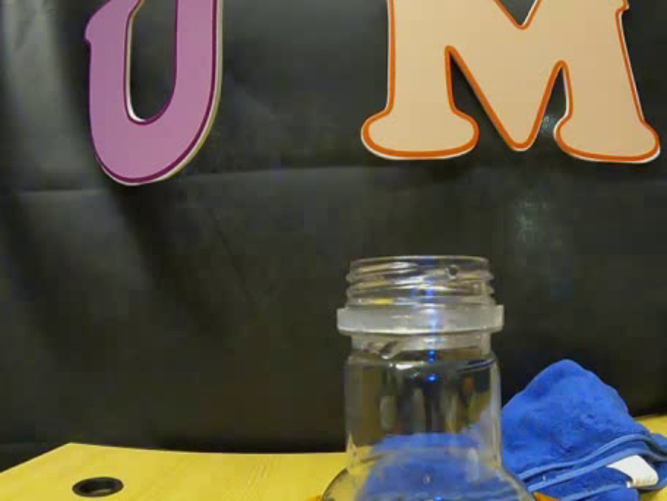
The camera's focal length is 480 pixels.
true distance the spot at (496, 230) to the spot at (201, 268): 31 cm.
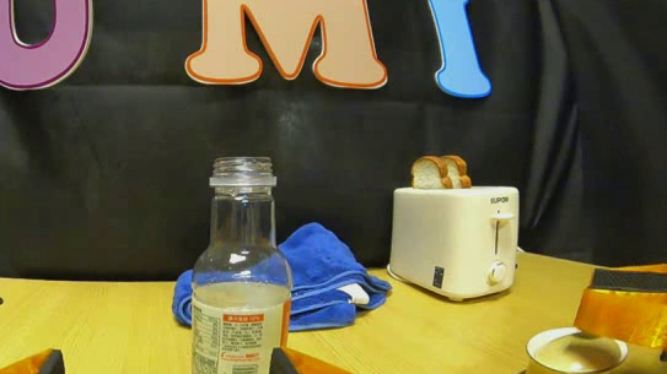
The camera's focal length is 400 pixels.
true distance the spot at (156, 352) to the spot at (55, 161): 36 cm.
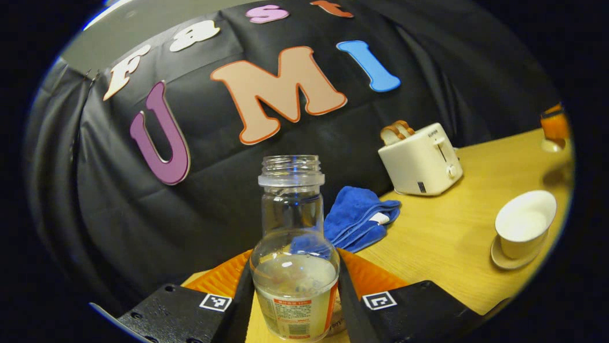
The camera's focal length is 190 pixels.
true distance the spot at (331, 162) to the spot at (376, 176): 14 cm.
